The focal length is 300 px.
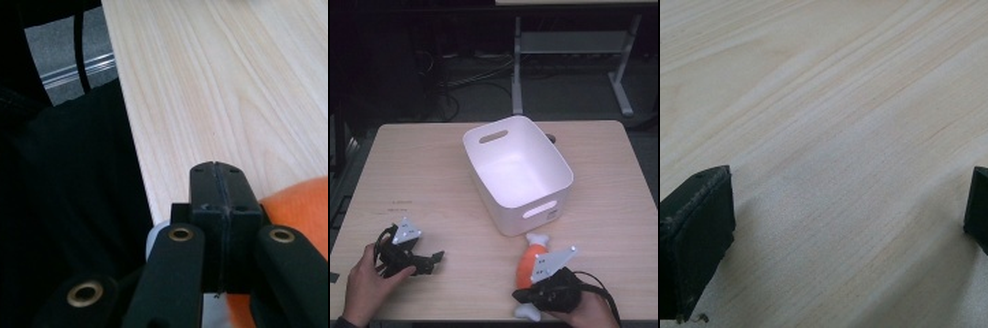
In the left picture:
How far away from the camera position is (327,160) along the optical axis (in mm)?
146

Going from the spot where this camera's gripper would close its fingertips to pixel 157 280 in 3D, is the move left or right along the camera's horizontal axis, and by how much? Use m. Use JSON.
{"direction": "left", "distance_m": 0.018}

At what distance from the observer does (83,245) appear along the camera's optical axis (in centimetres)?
25.3

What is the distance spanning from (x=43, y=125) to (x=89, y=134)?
0.176 feet

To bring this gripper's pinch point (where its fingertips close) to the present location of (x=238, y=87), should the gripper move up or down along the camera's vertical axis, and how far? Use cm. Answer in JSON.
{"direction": "up", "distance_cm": 5.3}

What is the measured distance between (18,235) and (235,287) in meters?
0.209

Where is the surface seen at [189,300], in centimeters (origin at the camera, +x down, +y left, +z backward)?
(2.4, -0.4, -5.1)

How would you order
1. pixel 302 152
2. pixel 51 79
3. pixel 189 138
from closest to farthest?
pixel 302 152, pixel 189 138, pixel 51 79

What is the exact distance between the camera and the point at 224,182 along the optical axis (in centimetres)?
9.0

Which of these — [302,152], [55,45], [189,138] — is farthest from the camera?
[55,45]

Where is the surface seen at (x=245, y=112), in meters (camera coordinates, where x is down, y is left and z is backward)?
(-0.030, -0.048, -0.171)

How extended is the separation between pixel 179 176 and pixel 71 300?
0.111m

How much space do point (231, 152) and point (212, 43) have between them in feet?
0.288

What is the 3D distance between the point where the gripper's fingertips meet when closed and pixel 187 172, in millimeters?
51

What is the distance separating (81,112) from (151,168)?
0.506ft

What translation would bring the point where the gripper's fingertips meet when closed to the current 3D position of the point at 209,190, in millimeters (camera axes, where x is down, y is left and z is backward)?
(1, 3, 26)

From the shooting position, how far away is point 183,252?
64 mm

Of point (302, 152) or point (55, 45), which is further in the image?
point (55, 45)

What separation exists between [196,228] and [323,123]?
121mm

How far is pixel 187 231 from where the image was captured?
7.1 centimetres

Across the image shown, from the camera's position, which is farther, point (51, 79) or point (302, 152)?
point (51, 79)

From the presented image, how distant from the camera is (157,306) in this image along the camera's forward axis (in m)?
0.050

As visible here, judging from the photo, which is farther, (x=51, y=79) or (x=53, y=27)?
(x=53, y=27)

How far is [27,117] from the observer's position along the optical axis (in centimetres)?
32.1

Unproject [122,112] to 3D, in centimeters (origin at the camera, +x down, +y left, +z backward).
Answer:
(-4.9, 3.9, -28.7)

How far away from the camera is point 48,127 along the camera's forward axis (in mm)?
294

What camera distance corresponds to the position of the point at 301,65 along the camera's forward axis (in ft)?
0.581
